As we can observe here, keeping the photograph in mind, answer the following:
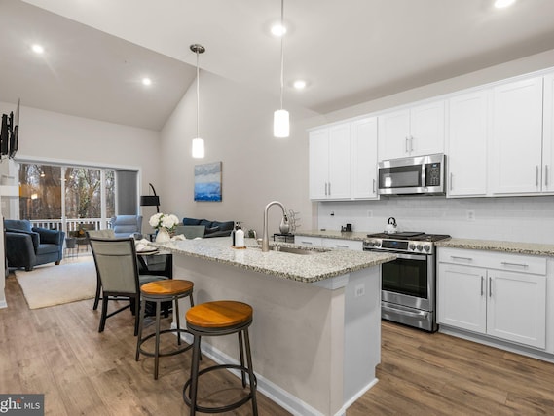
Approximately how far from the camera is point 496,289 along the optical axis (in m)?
2.59

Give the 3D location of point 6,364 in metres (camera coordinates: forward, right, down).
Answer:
(2.53, -2.13, 1.24)

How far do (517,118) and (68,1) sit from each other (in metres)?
3.78

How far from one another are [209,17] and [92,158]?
21.2ft

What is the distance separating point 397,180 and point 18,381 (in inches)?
149

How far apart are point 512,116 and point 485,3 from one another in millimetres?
1044

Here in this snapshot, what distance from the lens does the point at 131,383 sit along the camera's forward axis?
2235 millimetres

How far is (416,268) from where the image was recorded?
3.02 m

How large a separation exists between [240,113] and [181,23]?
12.0ft

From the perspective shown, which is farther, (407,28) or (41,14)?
(41,14)

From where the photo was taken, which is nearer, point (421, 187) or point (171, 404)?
point (171, 404)

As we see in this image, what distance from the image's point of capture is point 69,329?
127 inches

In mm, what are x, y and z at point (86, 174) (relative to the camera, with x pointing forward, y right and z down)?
(8239, -4949, -860)

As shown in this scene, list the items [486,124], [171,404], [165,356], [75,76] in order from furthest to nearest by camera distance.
1. [75,76]
2. [486,124]
3. [165,356]
4. [171,404]

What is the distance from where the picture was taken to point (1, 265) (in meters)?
3.94

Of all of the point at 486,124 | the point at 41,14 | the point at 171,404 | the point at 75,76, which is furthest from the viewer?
the point at 75,76

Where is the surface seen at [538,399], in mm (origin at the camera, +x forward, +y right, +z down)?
(1947, 1703, 1246)

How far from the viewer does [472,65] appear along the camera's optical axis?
3143 mm

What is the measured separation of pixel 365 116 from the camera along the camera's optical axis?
3759 mm

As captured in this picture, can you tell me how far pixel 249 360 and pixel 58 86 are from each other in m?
7.32

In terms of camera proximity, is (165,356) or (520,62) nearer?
(165,356)

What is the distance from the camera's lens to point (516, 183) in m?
2.71

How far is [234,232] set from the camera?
8.30 feet
